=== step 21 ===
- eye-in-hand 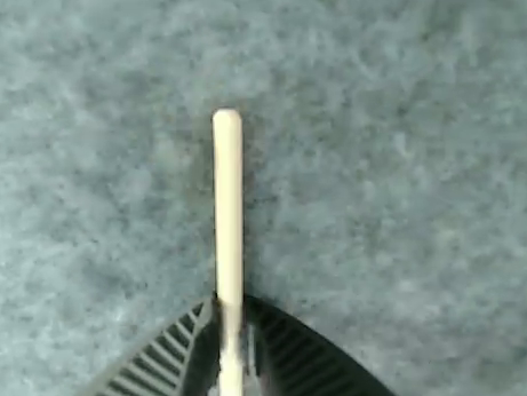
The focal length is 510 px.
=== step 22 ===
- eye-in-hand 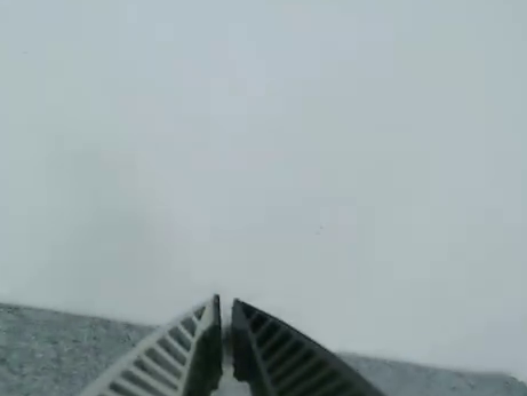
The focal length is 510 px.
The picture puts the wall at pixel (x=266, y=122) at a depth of 33.8 centimeters.
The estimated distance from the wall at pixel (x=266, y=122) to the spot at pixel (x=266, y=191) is 5.6 centimeters.
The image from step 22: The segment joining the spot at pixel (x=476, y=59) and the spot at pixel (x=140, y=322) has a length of 31.7 centimeters.
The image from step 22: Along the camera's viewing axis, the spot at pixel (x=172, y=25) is 28.7 centimeters out.
